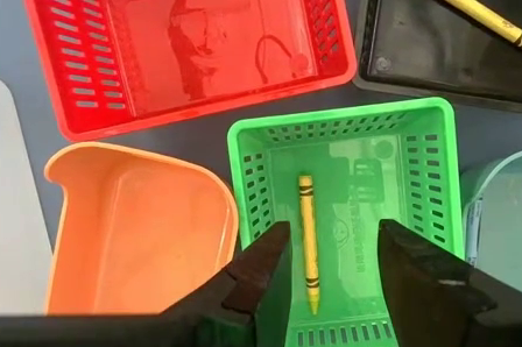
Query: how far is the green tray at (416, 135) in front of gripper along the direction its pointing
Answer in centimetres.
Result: I'd say 11.9 centimetres.
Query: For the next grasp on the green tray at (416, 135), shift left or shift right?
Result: I'd say right.
